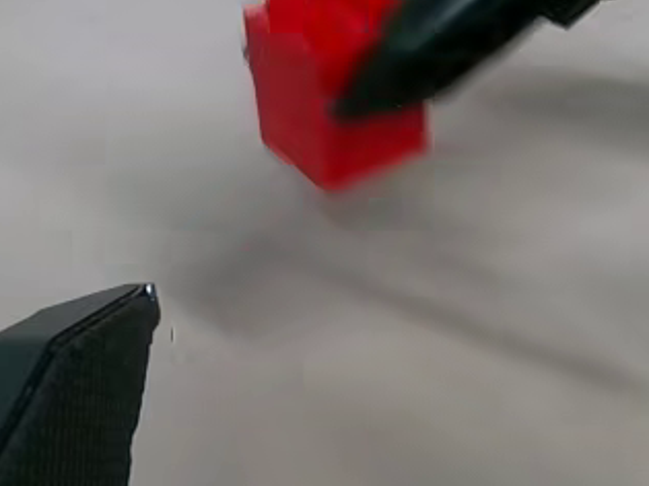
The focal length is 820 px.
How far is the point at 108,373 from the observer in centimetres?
8.6

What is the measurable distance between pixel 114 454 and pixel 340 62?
11.3cm

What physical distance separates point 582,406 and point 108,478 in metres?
0.131

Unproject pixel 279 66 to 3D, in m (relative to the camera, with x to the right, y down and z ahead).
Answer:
(-0.010, -0.041, 0.193)

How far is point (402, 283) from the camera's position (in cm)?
22.9

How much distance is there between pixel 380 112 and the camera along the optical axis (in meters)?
0.179

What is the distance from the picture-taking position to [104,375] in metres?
0.085

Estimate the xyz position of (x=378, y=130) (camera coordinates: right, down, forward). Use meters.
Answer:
(0.013, -0.026, 0.187)

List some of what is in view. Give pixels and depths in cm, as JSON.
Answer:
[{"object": "red cube", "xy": [332, 83], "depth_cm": 18.0}]

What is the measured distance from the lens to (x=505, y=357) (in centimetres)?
20.2

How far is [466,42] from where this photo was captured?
177 mm

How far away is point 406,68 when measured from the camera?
173 mm

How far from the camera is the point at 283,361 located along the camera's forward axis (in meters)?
0.208

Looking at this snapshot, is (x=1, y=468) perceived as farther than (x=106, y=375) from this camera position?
No

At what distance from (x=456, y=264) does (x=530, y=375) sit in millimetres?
48
